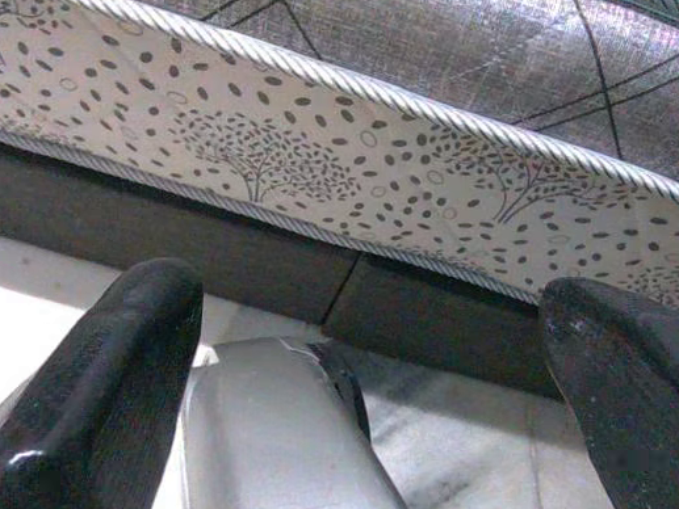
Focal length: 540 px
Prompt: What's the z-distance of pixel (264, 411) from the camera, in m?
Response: 0.176 m

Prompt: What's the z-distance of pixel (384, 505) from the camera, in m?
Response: 0.135 m

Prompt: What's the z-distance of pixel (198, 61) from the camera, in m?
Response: 0.244 m

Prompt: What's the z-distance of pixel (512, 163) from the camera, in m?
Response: 0.258 m

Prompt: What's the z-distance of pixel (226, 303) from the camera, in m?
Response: 0.561 m

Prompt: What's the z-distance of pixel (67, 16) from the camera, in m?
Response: 0.245 m

